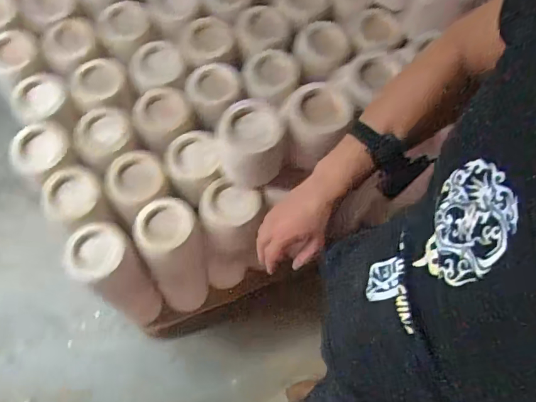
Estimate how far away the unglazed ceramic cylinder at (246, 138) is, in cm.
88.0
